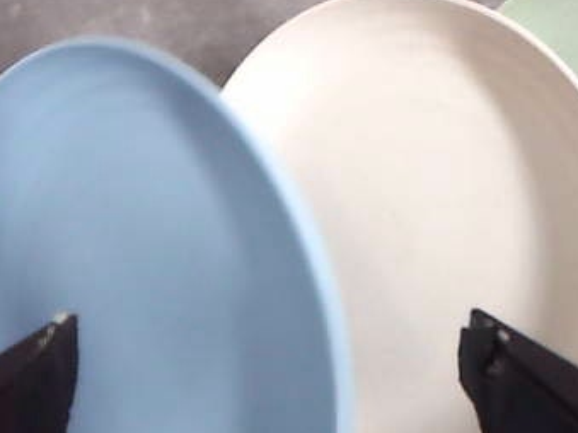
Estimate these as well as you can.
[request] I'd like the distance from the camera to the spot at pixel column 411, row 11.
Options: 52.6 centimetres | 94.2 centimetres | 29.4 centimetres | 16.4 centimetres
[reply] 29.4 centimetres
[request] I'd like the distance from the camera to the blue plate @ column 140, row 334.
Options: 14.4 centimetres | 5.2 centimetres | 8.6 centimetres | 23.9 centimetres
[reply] 23.9 centimetres
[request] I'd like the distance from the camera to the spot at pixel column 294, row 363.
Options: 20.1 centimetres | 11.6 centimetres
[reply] 20.1 centimetres
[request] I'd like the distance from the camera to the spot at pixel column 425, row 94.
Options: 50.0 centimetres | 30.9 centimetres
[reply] 30.9 centimetres
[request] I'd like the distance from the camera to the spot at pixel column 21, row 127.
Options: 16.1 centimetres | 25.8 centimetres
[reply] 25.8 centimetres
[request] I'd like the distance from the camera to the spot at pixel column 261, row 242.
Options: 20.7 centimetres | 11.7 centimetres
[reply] 20.7 centimetres
